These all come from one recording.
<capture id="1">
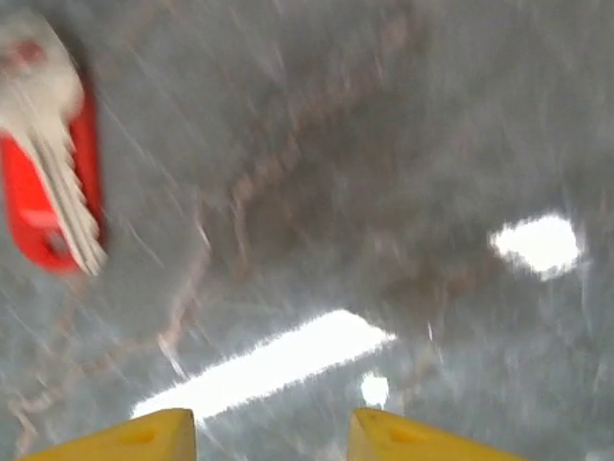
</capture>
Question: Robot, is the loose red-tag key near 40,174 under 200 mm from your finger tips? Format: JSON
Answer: {"estimate": true}

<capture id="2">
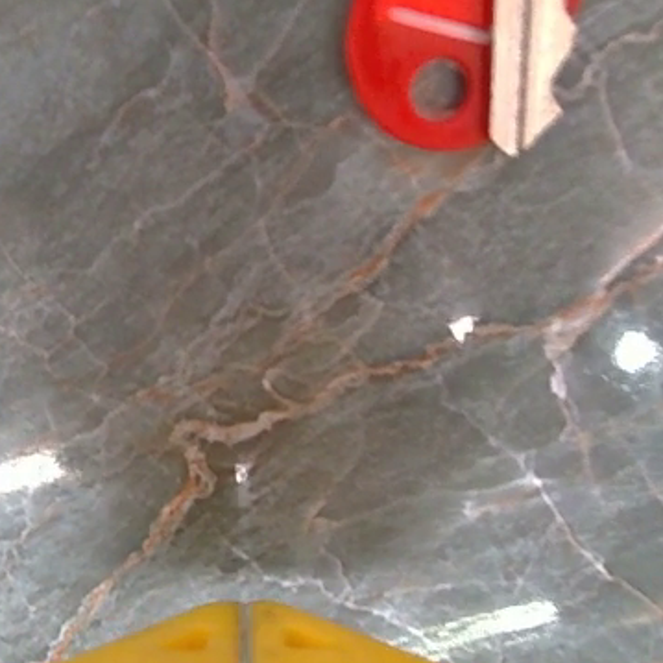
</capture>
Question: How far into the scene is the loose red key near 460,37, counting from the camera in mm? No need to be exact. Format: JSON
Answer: {"estimate_mm": 73}

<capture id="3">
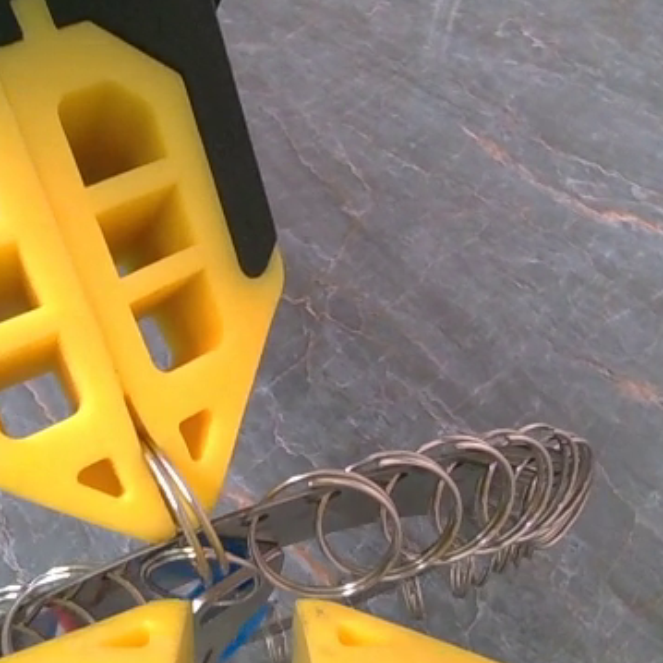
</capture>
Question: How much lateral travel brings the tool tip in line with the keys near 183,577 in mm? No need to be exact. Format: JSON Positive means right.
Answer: {"right_mm": -10}

